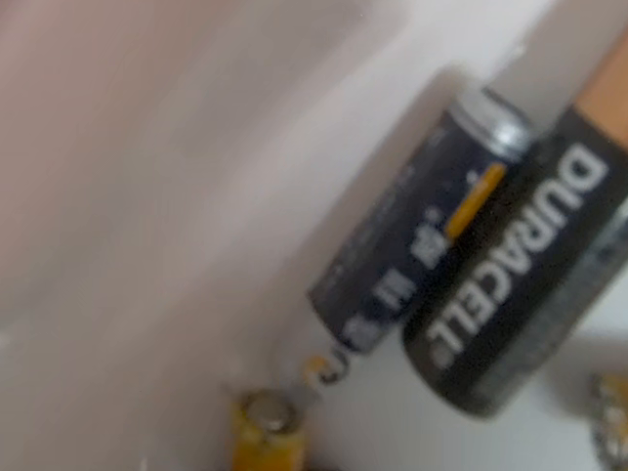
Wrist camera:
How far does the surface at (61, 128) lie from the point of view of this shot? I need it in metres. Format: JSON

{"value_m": 0.090}

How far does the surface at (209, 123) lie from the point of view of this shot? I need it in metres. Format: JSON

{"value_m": 0.085}

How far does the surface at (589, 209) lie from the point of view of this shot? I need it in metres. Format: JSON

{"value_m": 0.066}

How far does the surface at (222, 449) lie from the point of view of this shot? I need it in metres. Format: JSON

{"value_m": 0.102}

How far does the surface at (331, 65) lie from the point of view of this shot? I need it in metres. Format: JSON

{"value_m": 0.079}

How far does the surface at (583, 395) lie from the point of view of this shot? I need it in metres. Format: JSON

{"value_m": 0.084}

